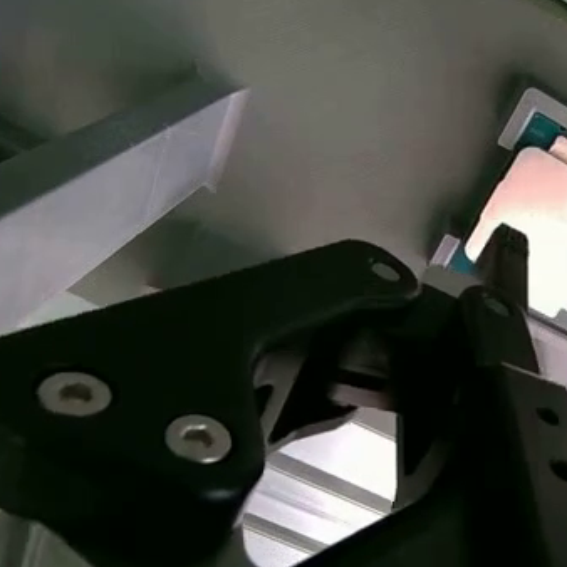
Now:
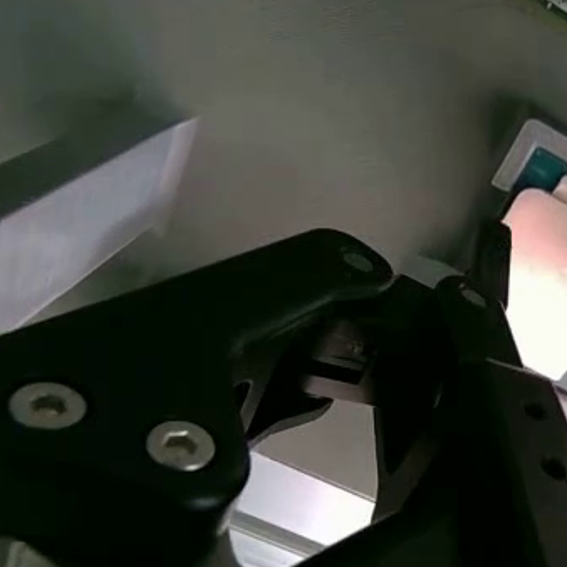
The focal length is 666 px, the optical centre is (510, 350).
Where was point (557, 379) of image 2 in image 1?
[553, 317]
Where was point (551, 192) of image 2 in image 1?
[547, 150]
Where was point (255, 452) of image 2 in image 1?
hidden
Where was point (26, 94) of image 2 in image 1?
[103, 69]
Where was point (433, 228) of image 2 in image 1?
[446, 185]
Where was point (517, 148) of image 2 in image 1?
[519, 113]
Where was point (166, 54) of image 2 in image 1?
[224, 34]
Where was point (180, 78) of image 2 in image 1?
[234, 54]
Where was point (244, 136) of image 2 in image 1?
[286, 105]
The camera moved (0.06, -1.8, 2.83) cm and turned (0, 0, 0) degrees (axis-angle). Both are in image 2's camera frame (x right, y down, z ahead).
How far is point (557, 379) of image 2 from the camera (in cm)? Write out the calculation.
Same point in image 1: (553, 317)
Lens distortion: small
Corrected for the turn = (553, 317) rotated by (0, 0, 0) degrees = (553, 317)
Shift in y = 317 - 379 = -62 px
Pixels from centre = 317 - 350 = -33 px
Depth = (focal length * move down - pixels from centre * move ahead) / shift = (666 * (-1.8) - (-33) * 2.83) / (-62) = (-1198.8 - (-93.39)) / (-62) = -1105.41 / (-62) = 17.8 cm
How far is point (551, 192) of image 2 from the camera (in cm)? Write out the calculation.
Same point in image 1: (547, 150)
Lens distortion: small
Corrected for the turn = (547, 150) rotated by (0, 0, 0) degrees = (547, 150)
Shift in y = 150 - 192 = -42 px
Pixels from centre = 150 - 350 = -200 px
Depth = (focal length * move down - pixels from centre * move ahead) / shift = (666 * (-1.8) - (-200) * 2.83) / (-42) = (-1198.8 - (-566)) / (-42) = -632.8 / (-42) = 15.1 cm
